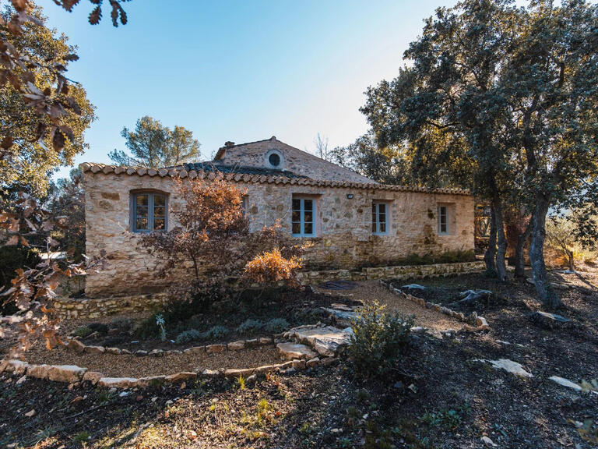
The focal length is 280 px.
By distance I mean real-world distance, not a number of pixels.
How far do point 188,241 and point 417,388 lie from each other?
4200mm

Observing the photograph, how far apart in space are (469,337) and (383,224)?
5531 mm

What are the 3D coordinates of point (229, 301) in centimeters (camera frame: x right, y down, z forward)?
(-138, 152, 563)

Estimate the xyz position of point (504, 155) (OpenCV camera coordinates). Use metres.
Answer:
(5.15, -1.72, 7.09)

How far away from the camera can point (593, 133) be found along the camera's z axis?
17.3 feet

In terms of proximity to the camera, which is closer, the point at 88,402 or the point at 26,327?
the point at 26,327

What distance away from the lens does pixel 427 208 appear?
10.1 m

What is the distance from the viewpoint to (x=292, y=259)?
5633 millimetres

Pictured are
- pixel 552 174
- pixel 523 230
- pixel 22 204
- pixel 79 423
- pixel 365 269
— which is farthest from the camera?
pixel 523 230

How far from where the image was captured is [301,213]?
8.52 m

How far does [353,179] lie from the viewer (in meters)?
14.4

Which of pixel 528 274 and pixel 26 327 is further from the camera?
pixel 528 274

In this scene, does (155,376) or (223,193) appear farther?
(223,193)

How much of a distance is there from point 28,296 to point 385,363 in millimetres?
2985

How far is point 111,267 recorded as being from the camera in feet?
20.8

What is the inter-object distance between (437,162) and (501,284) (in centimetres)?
410

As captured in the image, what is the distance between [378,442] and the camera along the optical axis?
2.22 m

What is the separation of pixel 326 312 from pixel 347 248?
3.89m

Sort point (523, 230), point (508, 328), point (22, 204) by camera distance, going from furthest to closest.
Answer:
1. point (523, 230)
2. point (508, 328)
3. point (22, 204)

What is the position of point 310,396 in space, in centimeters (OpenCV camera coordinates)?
(12, 176, 290)

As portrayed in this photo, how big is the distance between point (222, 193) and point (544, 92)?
23.1 ft

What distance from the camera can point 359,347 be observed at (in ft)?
10.1

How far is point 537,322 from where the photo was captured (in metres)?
5.16
